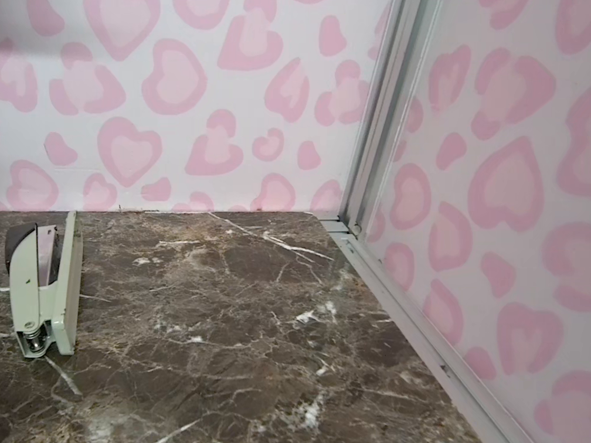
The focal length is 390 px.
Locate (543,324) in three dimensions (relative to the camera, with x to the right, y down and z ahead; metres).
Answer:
(0.190, 0.079, 0.357)

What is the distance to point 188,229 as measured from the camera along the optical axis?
1.392ft

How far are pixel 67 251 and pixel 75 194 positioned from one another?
186 mm

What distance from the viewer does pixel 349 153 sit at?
21.71 inches

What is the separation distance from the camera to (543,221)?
14.29 inches

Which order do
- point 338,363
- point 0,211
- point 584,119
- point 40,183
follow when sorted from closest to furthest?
point 338,363, point 584,119, point 0,211, point 40,183

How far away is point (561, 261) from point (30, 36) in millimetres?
505

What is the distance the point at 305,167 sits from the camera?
0.54 meters

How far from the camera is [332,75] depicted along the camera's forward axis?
0.50m

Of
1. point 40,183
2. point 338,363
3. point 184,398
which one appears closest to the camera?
point 184,398

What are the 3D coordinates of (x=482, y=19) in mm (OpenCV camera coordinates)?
(161, -167, 423)

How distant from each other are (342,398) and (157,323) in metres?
0.14

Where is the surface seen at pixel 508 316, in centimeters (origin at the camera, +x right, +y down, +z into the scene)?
(17.8, 7.9, 38.5)

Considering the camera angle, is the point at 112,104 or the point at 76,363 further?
the point at 112,104

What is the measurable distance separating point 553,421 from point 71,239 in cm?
40.5

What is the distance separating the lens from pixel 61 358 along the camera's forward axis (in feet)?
0.79

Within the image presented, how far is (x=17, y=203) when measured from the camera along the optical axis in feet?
1.38

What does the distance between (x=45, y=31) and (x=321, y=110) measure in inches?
12.39

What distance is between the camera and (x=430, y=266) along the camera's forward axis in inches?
18.51

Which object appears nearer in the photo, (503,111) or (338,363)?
(338,363)

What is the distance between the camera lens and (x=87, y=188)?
1.458 ft

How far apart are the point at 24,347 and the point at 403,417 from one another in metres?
0.26

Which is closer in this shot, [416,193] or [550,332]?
[550,332]
